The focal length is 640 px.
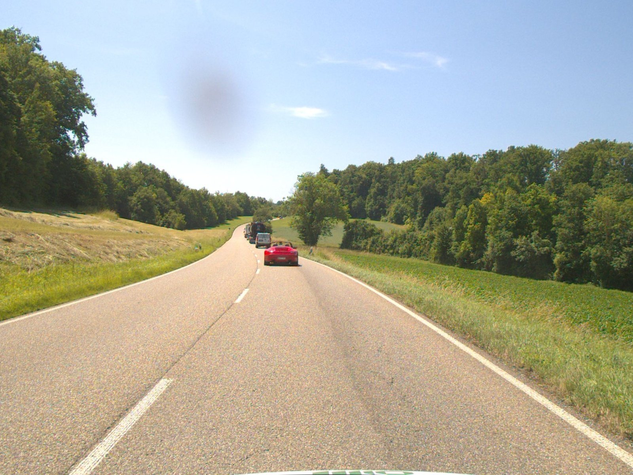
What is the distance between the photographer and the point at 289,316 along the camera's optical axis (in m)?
12.6

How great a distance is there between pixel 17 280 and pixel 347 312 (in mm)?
10296

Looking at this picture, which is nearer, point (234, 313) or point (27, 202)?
point (234, 313)

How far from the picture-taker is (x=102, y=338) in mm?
9568

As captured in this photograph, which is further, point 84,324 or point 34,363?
point 84,324

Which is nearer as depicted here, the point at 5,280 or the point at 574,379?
the point at 574,379

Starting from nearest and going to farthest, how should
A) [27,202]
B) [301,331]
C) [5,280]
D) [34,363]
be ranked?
[34,363] < [301,331] < [5,280] < [27,202]

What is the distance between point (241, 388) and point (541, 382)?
3239 millimetres

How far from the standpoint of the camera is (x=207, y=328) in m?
10.8

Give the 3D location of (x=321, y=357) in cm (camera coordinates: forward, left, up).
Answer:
(818, -7, -146)

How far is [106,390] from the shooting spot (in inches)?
250

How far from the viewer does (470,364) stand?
7.83m

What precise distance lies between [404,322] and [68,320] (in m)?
6.18

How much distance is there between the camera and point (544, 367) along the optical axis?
741 centimetres

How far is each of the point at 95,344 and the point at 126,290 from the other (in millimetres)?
9511

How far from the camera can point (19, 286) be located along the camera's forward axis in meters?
17.6

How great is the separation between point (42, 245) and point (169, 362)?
18.8 meters

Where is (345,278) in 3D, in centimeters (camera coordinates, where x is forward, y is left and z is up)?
(2454, -114, -150)

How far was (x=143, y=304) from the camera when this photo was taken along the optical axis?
1445 centimetres

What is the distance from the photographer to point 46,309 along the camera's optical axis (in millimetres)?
13658

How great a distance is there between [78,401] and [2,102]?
221ft

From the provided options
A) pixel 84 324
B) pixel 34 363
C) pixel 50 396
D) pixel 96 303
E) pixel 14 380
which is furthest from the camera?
pixel 96 303

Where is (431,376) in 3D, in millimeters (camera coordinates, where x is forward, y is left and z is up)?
(7188, -1299, -1490)
